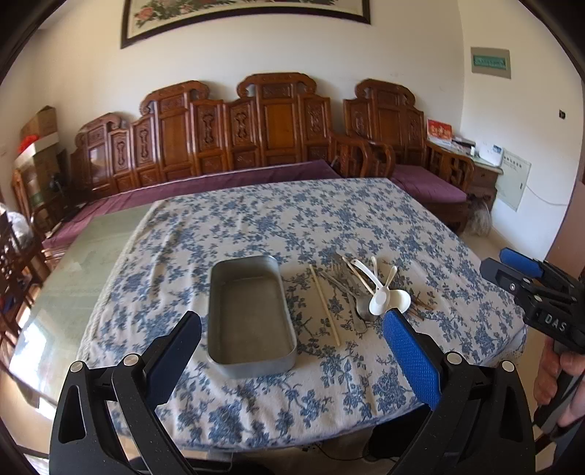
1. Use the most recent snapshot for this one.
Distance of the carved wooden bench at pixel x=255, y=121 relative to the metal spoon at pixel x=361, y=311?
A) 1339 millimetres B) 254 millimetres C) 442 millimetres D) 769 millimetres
A) 1339 millimetres
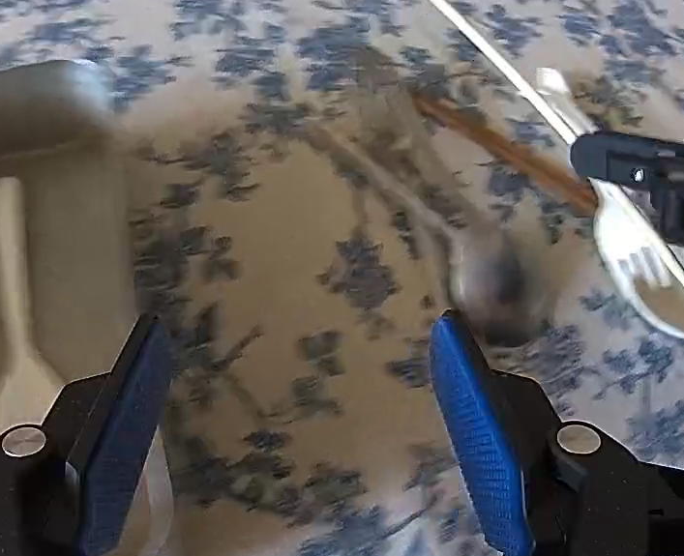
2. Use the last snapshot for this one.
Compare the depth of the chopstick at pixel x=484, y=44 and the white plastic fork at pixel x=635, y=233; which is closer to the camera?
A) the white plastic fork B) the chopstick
A) the white plastic fork
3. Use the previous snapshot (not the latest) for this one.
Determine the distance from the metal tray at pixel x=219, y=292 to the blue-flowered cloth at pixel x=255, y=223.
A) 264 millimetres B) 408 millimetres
A) 264 millimetres
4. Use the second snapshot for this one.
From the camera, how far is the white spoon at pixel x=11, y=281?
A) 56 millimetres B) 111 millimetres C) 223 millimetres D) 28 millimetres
C) 223 millimetres
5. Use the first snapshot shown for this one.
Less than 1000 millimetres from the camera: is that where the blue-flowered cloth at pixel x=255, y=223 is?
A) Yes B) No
A) Yes
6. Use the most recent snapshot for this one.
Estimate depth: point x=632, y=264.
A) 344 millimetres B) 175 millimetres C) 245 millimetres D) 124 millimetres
C) 245 millimetres
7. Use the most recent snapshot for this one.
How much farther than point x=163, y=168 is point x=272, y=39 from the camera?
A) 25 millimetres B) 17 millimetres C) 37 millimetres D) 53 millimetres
D) 53 millimetres
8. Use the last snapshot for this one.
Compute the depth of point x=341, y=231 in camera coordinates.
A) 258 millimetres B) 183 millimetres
A) 258 millimetres
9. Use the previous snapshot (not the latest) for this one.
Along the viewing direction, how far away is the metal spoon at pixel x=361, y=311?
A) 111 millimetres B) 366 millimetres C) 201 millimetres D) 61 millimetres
B) 366 millimetres
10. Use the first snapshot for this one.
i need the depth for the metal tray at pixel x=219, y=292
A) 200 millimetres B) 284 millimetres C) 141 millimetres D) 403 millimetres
D) 403 millimetres
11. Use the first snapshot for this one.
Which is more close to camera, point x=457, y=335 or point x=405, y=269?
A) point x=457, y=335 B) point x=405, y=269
A) point x=457, y=335
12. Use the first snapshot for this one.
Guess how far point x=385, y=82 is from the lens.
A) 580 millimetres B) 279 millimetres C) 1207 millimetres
C) 1207 millimetres
